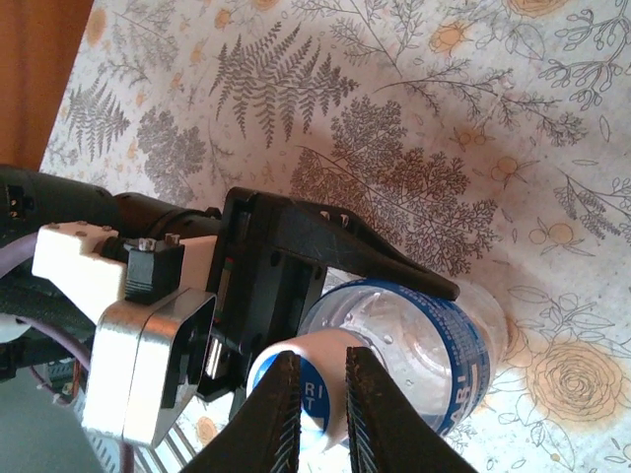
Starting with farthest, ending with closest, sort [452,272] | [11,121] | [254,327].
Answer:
[11,121], [452,272], [254,327]

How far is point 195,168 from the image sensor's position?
1.203 ft

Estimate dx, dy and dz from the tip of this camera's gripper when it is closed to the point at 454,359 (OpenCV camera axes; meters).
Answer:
(0.041, 0.005, 0.025)

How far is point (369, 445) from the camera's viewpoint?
61 mm

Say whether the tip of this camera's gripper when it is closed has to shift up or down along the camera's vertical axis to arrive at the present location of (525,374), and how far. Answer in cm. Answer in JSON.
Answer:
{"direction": "down", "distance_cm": 4.2}

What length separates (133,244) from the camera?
0.387ft

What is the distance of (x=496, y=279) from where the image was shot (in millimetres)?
220

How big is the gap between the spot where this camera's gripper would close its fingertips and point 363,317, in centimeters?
4.1

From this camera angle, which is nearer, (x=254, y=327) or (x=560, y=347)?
(x=254, y=327)

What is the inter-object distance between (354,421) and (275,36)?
32.0 cm

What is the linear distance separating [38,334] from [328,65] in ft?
1.286

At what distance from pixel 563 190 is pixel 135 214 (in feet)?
0.739

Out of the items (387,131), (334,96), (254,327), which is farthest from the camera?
(334,96)

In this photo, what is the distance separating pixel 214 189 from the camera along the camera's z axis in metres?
0.351

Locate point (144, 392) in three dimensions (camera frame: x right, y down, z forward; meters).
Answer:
(-0.049, 0.043, 0.108)

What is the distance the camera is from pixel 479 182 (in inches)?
8.94

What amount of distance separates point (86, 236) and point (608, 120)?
241 millimetres

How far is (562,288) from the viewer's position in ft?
0.663

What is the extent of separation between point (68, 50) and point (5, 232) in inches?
21.18

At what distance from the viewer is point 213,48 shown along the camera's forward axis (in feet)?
1.184

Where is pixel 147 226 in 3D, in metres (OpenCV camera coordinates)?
(-0.086, -0.007, 0.193)

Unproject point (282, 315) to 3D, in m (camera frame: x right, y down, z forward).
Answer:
(-0.017, 0.038, 0.191)

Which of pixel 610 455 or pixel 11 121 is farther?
pixel 11 121

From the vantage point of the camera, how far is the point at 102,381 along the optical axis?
10.8 centimetres

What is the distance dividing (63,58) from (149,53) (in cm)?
23.3

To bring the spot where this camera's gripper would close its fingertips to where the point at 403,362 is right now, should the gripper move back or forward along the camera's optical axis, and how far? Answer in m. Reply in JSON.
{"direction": "forward", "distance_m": 0.029}
